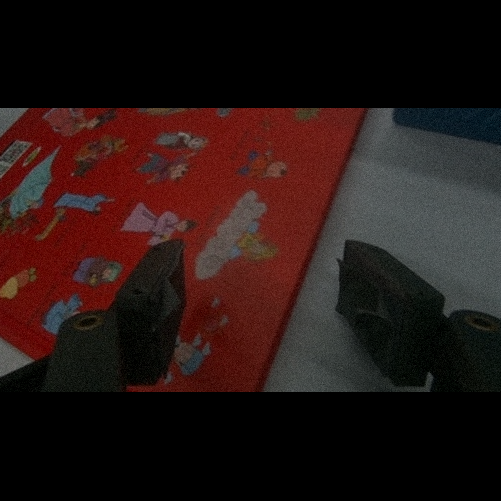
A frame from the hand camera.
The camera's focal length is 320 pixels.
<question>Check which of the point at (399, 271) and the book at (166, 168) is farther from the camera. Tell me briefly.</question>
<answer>The book at (166, 168), it's more distant.</answer>
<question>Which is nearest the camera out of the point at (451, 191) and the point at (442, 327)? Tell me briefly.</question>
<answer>Going with the point at (442, 327).</answer>
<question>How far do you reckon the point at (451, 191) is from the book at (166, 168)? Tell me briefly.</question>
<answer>Around 0.131 meters.</answer>
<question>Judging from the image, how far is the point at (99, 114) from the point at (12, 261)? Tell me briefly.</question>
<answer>approx 0.113 meters</answer>
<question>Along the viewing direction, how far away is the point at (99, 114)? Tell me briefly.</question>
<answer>Approximately 0.210 meters.</answer>
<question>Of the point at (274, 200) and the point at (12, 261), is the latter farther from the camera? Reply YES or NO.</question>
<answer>YES</answer>
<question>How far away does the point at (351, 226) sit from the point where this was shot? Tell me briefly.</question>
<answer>The point at (351, 226) sits about 0.126 meters away.</answer>
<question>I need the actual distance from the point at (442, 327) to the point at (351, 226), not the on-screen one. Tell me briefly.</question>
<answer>My estimate is 0.064 meters.</answer>
